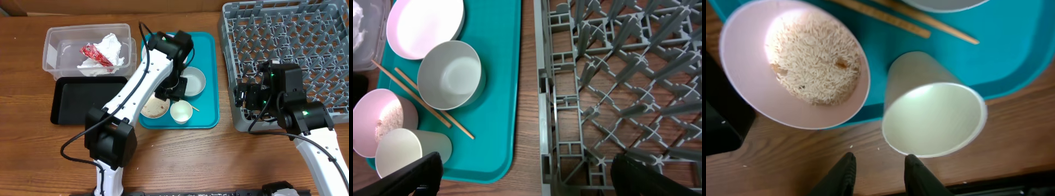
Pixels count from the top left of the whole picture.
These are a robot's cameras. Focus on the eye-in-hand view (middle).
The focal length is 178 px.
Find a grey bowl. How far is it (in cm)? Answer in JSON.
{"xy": [451, 73], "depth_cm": 33.8}
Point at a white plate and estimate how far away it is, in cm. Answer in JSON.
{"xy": [424, 24], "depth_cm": 38.1}
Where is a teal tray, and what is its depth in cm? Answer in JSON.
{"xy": [500, 109], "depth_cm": 31.0}
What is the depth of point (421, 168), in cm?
7.7
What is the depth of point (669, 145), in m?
0.249
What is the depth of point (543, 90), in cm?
21.7
